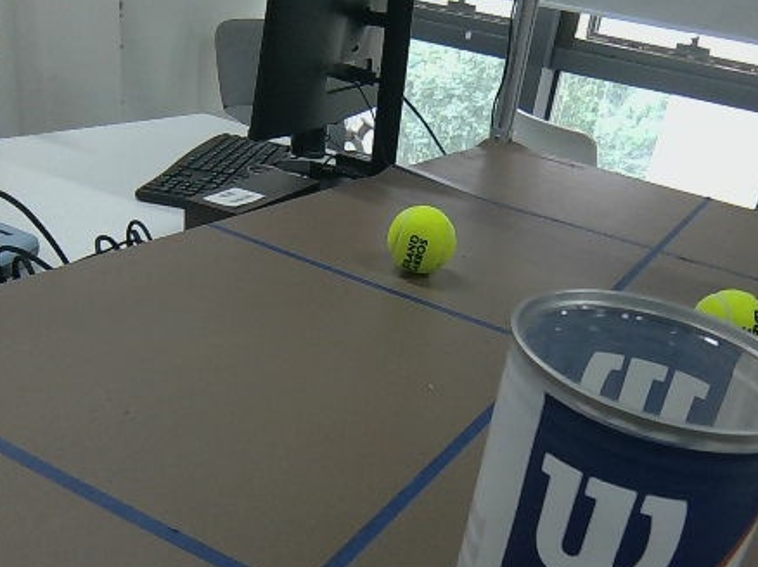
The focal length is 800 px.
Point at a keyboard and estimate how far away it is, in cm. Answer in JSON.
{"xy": [227, 158], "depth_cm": 140.4}
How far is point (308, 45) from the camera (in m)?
1.114
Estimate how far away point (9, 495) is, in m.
0.435
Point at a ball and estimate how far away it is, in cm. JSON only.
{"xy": [421, 232], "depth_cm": 79.0}
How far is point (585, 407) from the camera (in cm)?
17.9
